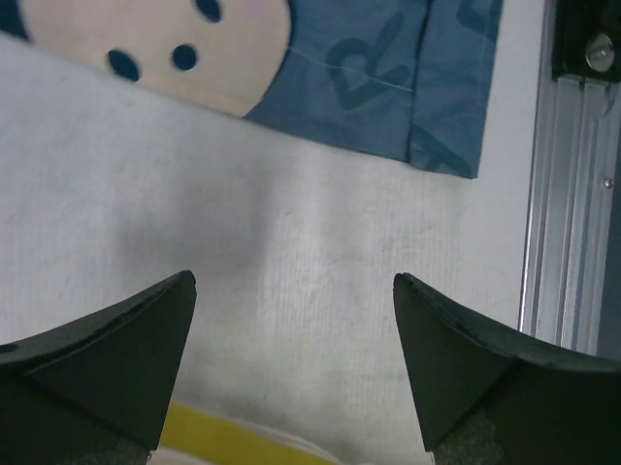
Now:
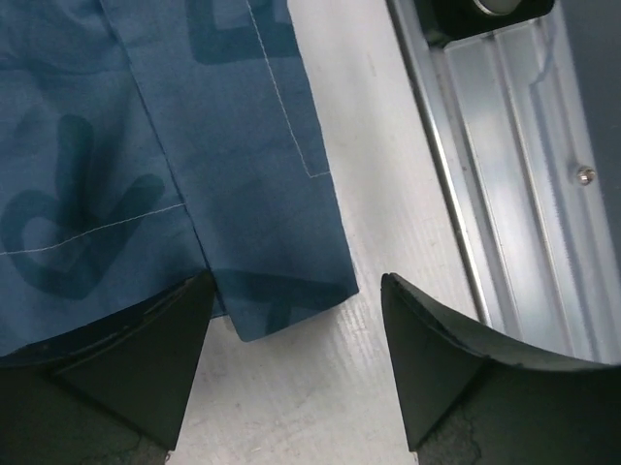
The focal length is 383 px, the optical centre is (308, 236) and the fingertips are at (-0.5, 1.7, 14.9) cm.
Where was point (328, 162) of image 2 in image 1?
[488, 103]
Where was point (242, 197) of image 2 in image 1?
[443, 98]
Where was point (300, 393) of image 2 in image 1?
[424, 225]
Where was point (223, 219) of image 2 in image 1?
[429, 106]
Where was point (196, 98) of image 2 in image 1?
[447, 35]
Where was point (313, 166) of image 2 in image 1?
[481, 100]
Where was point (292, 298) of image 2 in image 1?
[443, 158]
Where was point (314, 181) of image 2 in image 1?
[479, 107]
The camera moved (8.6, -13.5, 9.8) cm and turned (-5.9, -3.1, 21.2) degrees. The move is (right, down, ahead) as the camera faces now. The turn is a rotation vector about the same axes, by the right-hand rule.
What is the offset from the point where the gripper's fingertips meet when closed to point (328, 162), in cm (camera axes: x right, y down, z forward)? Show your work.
In image 1: (488, 103)
Lens distortion: small
Without the rotation = (488, 103) rotated by (5.9, 3.1, -21.2) degrees = (450, -12)
Disparity in y = -12 - 162 = -174 px
Pixels from centre = -12 - 236 = -248 px
Depth = (focal length * move down - pixels from centre * move ahead) / disparity = (383 * (-13.5) - (-248) * 9.8) / (-174) = (-5170.5 - (-2430.4)) / (-174) = -2740.1 / (-174) = 15.7 cm
Right of the camera = (x - centre x) * depth / focal length = (328 - 308) * 15.7 / 383 = 0.8 cm
Down from the camera = (y - centre y) * depth / focal length = (162 - 236) * 15.7 / 383 = -3.0 cm
From the fingertips = (right, down, depth) - fingertips = (0.8, -3.0, 15.7) - (-0.5, 1.7, 14.9) = (1.3, -4.7, 0.8) cm
Is that point where the fingertips would close? no
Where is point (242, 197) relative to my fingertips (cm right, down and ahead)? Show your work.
In image 1: (443, 98)
Lens distortion: small
Without the rotation = (443, 98) rotated by (5.9, 3.1, -21.2) degrees = (403, 2)
Disparity in y = 2 - 197 = -195 px
Pixels from centre = 2 - 236 = -234 px
Depth = (focal length * move down - pixels from centre * move ahead) / disparity = (383 * (-13.5) - (-234) * 9.8) / (-195) = (-5170.5 - (-2293.2)) / (-195) = -2877.3 / (-195) = 14.8 cm
Right of the camera = (x - centre x) * depth / focal length = (242 - 308) * 14.8 / 383 = -2.6 cm
Down from the camera = (y - centre y) * depth / focal length = (197 - 236) * 14.8 / 383 = -1.5 cm
From the fingertips = (right, down, depth) - fingertips = (-2.6, -1.5, 14.8) - (-0.5, 1.7, 14.9) = (-2.1, -3.2, -0.1) cm
Is that point where the fingertips would close? no
